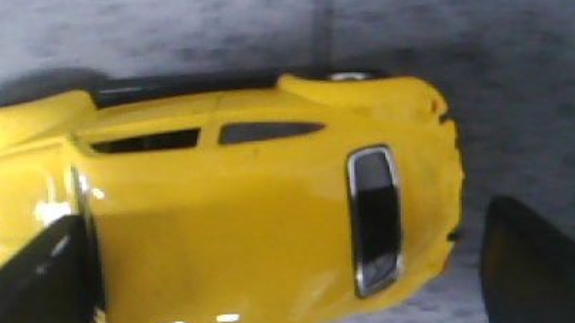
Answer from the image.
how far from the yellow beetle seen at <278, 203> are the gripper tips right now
Close to 1.4 cm.
